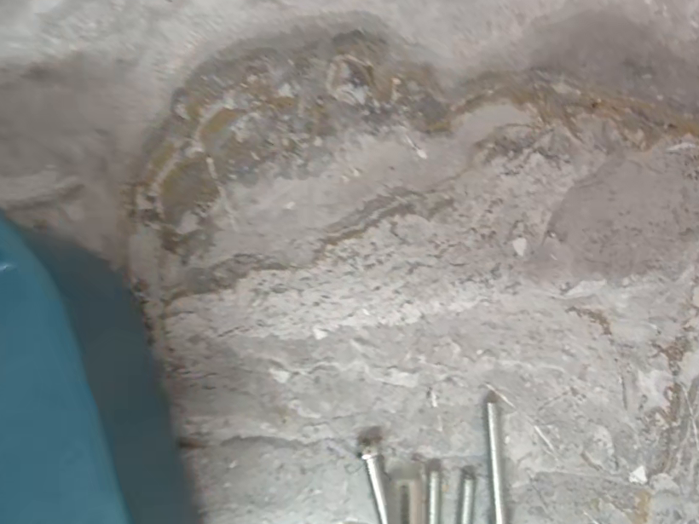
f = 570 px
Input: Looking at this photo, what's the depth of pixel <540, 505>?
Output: It's 20.0 centimeters away.
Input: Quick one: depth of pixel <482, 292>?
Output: Close to 20.4 centimeters.
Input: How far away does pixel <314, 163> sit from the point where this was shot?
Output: It's about 21.3 centimeters away.
